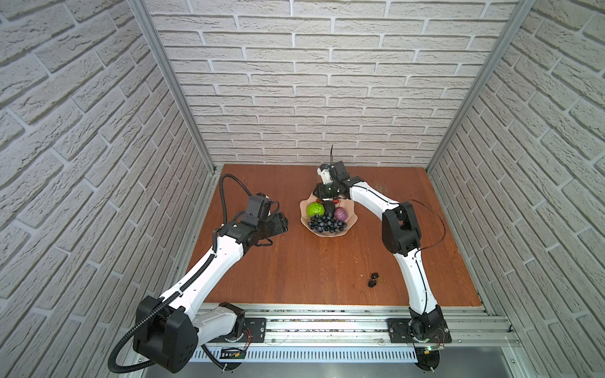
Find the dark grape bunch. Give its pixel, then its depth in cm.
(321, 224), 91.9 cm
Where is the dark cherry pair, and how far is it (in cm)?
(372, 282), 83.6 cm
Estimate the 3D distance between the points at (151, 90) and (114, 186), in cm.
37.6
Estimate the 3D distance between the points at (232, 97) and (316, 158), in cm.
49.9
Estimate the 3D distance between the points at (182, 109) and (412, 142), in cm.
109.0
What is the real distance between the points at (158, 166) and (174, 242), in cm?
32.0
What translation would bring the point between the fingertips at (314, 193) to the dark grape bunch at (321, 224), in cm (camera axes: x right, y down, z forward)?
2.6, 12.3, -12.6
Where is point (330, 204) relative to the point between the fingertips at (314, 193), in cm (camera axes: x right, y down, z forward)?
6.9, 5.3, -1.5
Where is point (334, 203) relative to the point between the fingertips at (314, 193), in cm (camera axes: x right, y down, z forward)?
9.2, 4.8, -0.2
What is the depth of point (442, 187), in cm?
118.6
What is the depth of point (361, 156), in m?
1.235
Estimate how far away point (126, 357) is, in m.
0.699
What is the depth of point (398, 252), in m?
0.634
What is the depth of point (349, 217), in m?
1.006
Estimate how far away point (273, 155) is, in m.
1.223
